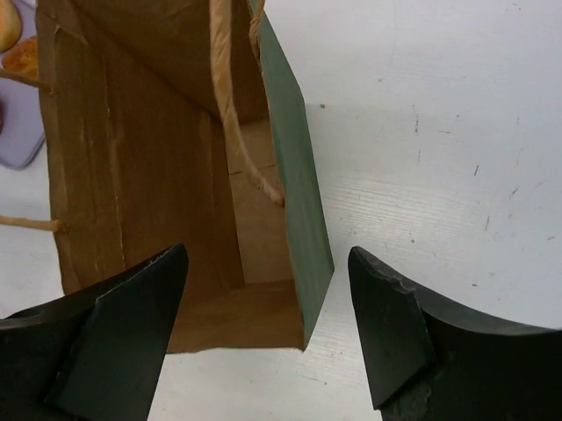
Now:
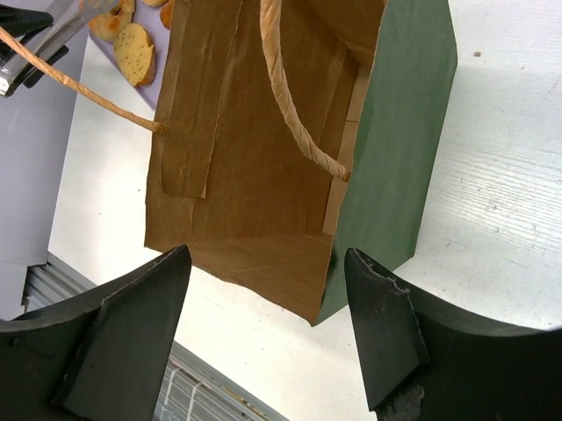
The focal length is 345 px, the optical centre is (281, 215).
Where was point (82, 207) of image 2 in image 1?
out of view
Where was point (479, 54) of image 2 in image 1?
[323, 106]
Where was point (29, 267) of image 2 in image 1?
out of view
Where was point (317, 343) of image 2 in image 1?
[220, 388]
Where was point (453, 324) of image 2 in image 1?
on the gripper
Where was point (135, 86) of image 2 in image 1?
out of view
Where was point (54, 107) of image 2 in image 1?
out of view
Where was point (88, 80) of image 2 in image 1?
out of view
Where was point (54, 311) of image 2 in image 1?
on the gripper
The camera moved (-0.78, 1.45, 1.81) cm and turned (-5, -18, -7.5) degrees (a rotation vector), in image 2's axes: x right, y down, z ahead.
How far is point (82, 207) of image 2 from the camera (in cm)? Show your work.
Same point in image 1: out of view, so can't triangulate
Depth ≈ 69.0 cm
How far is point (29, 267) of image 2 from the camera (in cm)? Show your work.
Same point in image 1: out of view, so can't triangulate
Depth ≈ 78.2 cm
